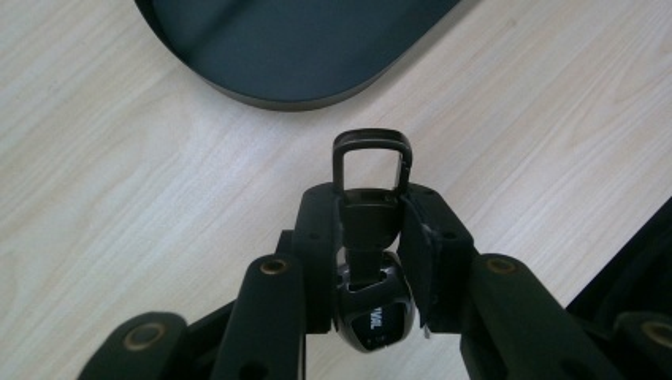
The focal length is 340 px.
* **the black oval metal tray at pixel (294, 48) depth estimate (cm):** 19.1
* **camera range to point (57, 209) (cm):** 18.3
* **viewer distance to point (536, 60) (cm):** 20.4
